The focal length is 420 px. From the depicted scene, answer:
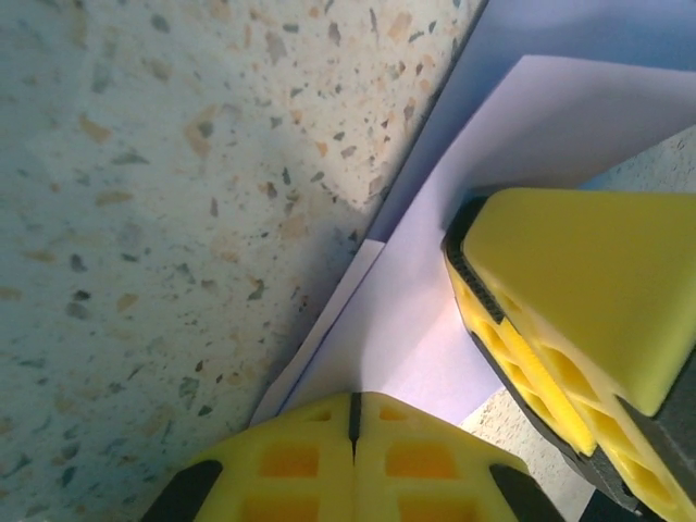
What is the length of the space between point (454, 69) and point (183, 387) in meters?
0.072

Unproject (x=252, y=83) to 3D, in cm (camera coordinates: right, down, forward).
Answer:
(-1.2, -2.3, 5.4)

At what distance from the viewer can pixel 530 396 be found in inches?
4.19

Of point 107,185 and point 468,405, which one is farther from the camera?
point 468,405

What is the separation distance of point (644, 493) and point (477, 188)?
0.066m

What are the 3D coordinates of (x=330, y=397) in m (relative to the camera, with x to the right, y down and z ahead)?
(-0.004, 0.028, 0.085)

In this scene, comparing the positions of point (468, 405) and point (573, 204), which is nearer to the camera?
point (573, 204)

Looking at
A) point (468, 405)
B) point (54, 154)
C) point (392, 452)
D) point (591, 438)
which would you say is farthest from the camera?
point (468, 405)

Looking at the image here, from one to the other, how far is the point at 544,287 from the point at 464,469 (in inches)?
1.23

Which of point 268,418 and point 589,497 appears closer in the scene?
point 268,418

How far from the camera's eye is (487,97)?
8.1 centimetres

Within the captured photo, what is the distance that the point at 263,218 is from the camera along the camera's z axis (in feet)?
0.206

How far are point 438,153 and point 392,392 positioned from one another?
2.24 inches

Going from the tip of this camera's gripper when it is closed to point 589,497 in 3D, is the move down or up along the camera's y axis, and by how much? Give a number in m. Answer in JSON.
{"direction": "down", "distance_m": 0.245}

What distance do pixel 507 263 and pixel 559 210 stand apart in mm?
13

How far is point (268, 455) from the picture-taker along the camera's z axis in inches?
2.67

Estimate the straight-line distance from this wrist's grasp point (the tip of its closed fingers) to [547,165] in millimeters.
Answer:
74

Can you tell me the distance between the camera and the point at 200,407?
0.067 m

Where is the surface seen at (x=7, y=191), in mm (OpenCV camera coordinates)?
(-34, -7, 42)

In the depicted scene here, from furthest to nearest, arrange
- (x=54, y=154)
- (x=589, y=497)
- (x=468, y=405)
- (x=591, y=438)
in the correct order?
(x=589, y=497)
(x=468, y=405)
(x=591, y=438)
(x=54, y=154)

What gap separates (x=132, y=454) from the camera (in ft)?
0.203

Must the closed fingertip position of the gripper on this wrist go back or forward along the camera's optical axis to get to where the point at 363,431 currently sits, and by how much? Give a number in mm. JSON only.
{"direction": "back", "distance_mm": 22}

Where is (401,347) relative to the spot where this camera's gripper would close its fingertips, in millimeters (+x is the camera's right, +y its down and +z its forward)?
(11, -14, 4)

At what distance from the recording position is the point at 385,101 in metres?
0.070

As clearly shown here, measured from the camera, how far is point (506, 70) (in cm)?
8.3

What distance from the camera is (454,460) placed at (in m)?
0.065
